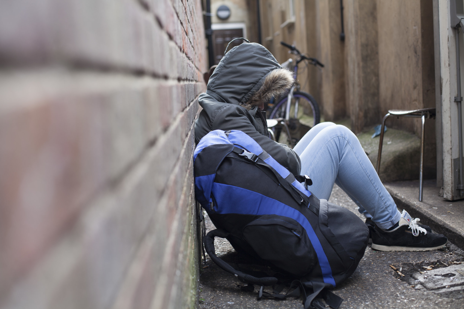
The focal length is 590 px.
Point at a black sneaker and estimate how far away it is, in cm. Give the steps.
Pixel: (407, 237)
Opposite edges: (371, 235), (447, 238)
Apparent size = √((447 - 371)² + (238 - 235)²) = 76 px
Real size ≈ 30.2 cm
Depth = focal length · real size / apparent size = 590 · 30.2 / 76 = 234.4 cm
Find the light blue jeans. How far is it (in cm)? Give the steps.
Pixel: (345, 171)
Opposite edges: (307, 132), (395, 223)
Apparent size = √((395 - 307)² + (223 - 132)²) = 127 px
Real size ≈ 49.5 cm
Depth = focal length · real size / apparent size = 590 · 49.5 / 127 = 230.0 cm
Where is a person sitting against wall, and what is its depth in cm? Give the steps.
Pixel: (312, 150)
Opposite edges: (215, 69), (434, 249)
Apparent size = √((434 - 215)² + (249 - 69)²) = 283 px
Real size ≈ 109.4 cm
Depth = focal length · real size / apparent size = 590 · 109.4 / 283 = 228.1 cm
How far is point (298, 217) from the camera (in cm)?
192.4
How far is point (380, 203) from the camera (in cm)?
229.9
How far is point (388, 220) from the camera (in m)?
2.348
